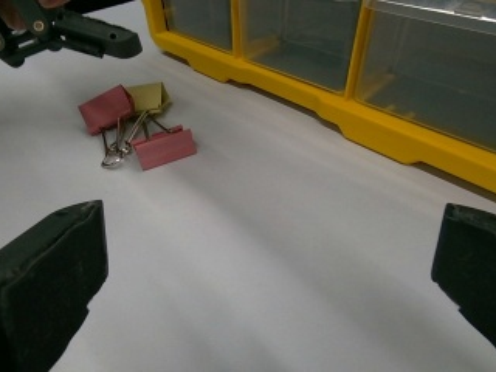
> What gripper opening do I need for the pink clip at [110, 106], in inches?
I'd estimate 1 inch.
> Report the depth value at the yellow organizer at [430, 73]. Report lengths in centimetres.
The yellow organizer at [430, 73] sits about 20 centimetres away.
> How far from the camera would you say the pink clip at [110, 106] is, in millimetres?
Maybe 275 millimetres.
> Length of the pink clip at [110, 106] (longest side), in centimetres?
4 centimetres.
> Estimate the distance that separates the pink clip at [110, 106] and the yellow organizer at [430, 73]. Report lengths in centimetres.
My estimate is 23 centimetres.
